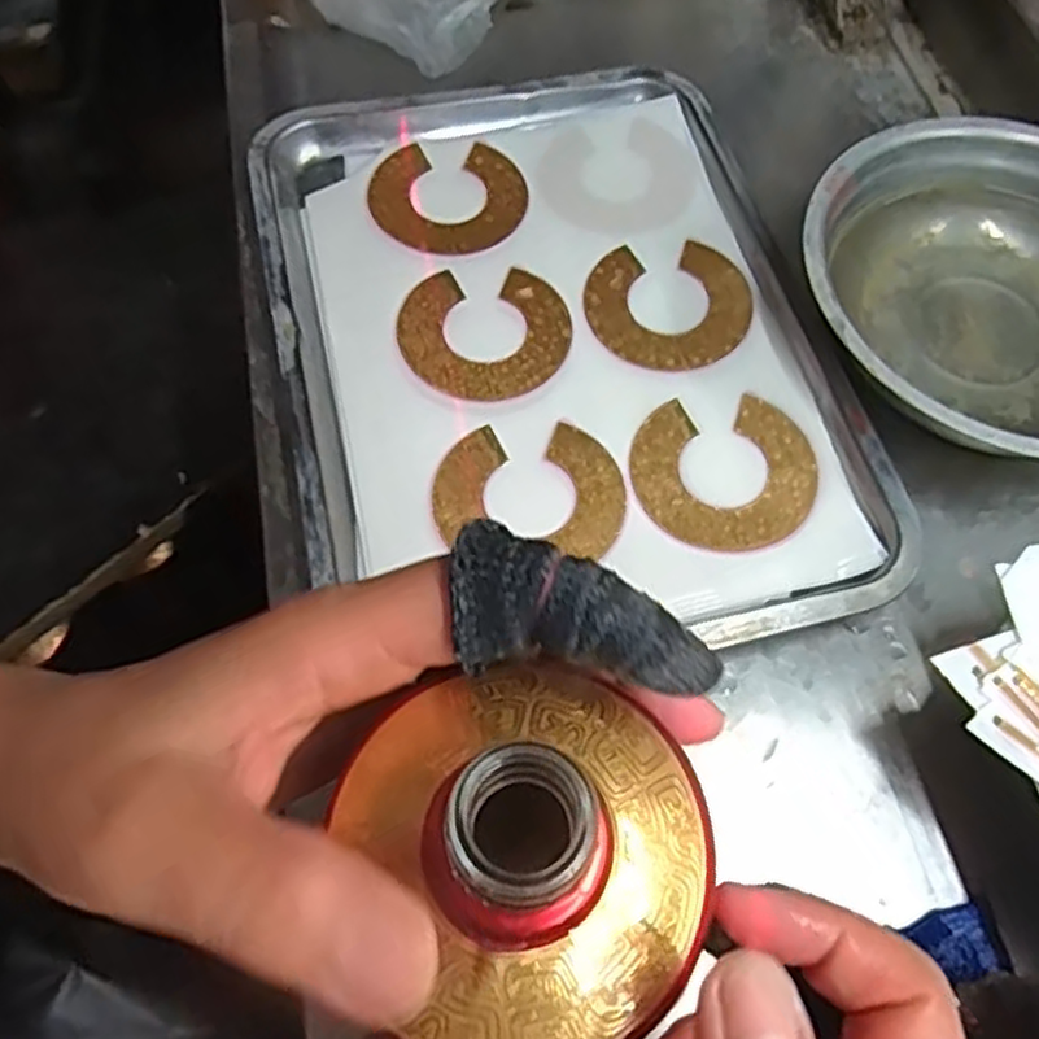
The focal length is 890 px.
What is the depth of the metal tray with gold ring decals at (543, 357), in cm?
43.6
